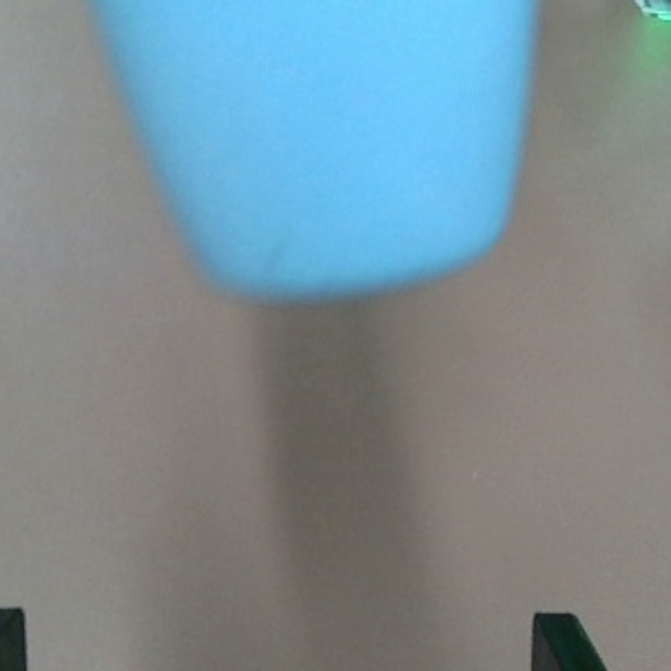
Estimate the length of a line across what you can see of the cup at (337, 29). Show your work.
Physical size ~ 7.6 cm
Edges: (105, 29), (534, 29)
Size in the image = 534 - 105 = 429 px
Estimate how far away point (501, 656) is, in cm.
47.2
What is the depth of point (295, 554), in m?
0.48
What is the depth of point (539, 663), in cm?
14.3
